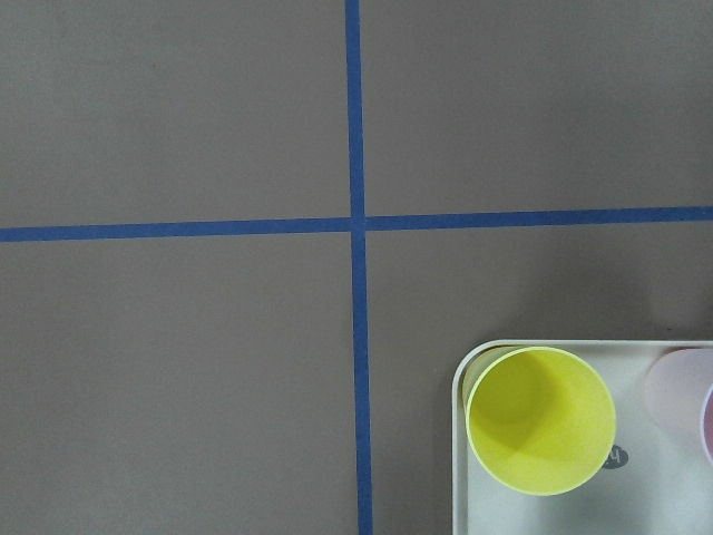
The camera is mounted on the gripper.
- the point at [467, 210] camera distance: 35.6 cm
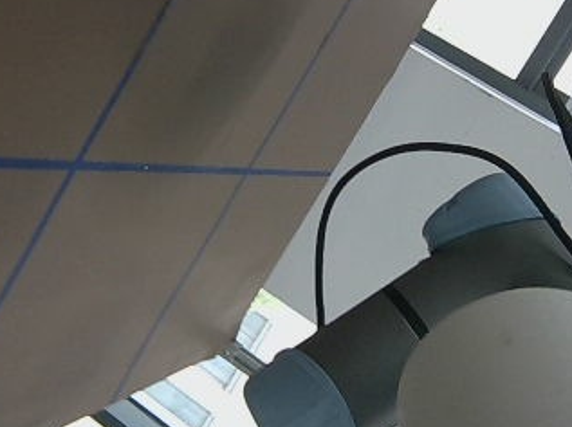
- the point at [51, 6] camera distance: 61.0 cm
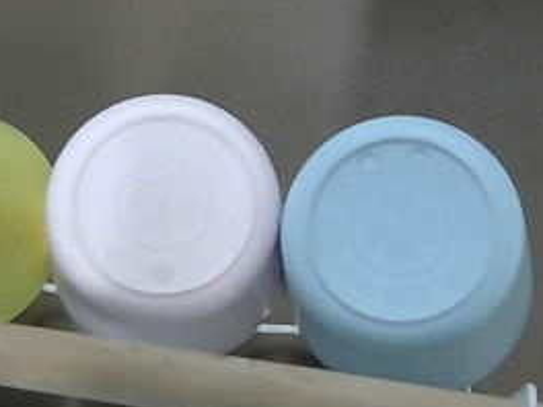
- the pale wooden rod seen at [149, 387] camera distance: 20.3 cm
